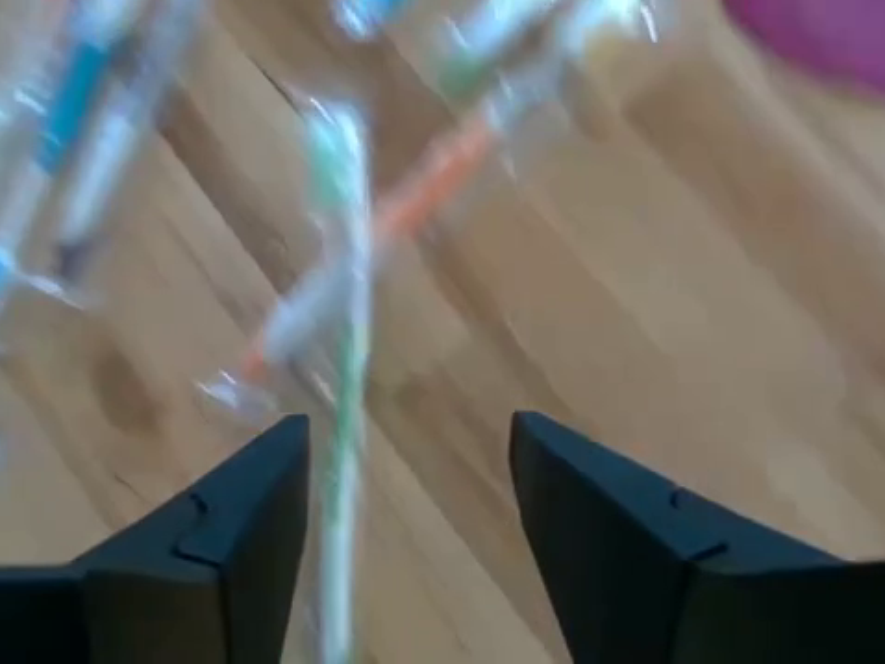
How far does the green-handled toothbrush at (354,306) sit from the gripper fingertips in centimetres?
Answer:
9.6
